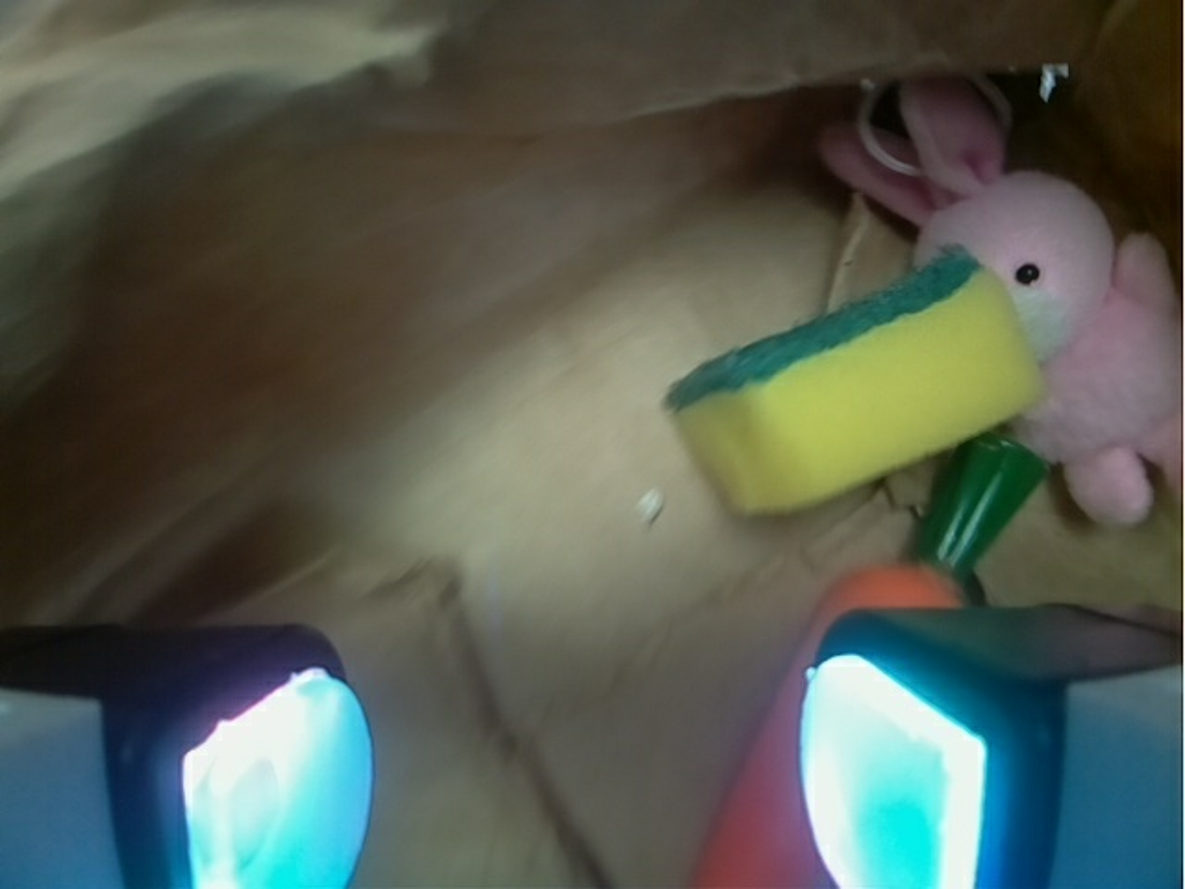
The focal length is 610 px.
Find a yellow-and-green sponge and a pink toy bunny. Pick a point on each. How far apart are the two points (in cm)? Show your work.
Yellow-and-green sponge: at (861, 388), depth ≈ 10.0 cm
Pink toy bunny: at (1078, 321), depth ≈ 11.1 cm
Offset across the image ≈ 5.3 cm
Depth offset = 11.1 - 10.0 = 1.1 cm
Total distance = sqrt(offset across the image^2 + depth offset^2) = sqrt(5.3^2 + 1.1^2) = 5.4 cm
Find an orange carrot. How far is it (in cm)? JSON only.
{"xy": [763, 802], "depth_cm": 12.9}
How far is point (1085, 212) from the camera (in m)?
0.109
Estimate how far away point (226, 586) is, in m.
0.133
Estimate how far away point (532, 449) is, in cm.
14.2
